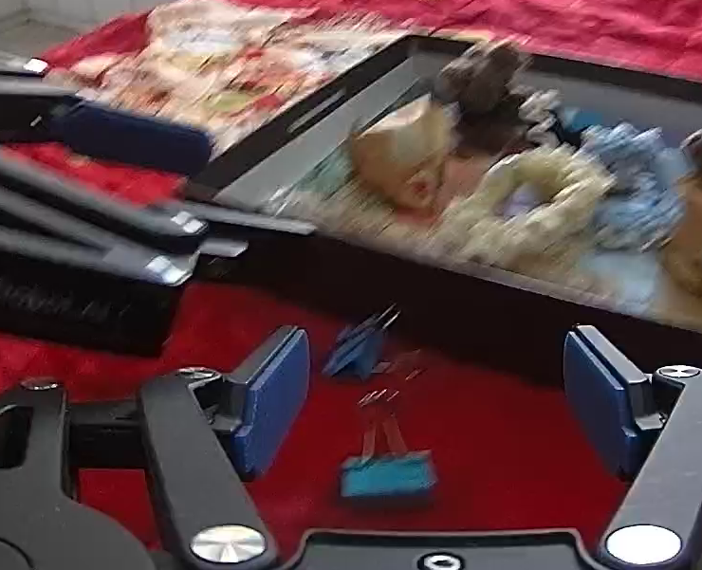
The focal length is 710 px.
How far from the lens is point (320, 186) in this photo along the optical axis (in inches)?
13.72

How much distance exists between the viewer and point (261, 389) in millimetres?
105

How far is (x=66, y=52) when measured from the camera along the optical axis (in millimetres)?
538

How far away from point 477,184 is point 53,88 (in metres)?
0.210

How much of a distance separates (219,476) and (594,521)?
0.158m

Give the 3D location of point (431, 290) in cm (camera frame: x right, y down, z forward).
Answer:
(2.7, 0.2, 24.3)

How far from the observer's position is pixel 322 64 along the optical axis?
49.3cm

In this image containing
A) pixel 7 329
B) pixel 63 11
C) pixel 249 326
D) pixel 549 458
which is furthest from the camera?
pixel 63 11

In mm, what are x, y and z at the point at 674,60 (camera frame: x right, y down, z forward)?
(237, -161, 462)

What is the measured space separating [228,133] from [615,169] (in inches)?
8.83

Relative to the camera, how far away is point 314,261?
0.875 ft

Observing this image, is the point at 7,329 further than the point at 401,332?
No

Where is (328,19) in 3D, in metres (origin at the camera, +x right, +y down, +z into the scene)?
(-0.022, -0.223, 0.570)

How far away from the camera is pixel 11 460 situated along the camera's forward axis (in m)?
0.080

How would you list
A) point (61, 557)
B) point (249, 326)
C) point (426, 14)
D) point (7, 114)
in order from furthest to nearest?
1. point (426, 14)
2. point (249, 326)
3. point (7, 114)
4. point (61, 557)

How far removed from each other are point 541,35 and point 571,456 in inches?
15.70

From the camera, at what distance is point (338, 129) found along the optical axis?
14.94 inches

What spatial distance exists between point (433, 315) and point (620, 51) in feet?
1.110

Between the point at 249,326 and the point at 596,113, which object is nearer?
the point at 249,326

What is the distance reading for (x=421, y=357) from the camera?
258 mm

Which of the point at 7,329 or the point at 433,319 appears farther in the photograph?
the point at 433,319

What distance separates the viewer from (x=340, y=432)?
235 mm

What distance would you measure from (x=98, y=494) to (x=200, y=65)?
0.375m
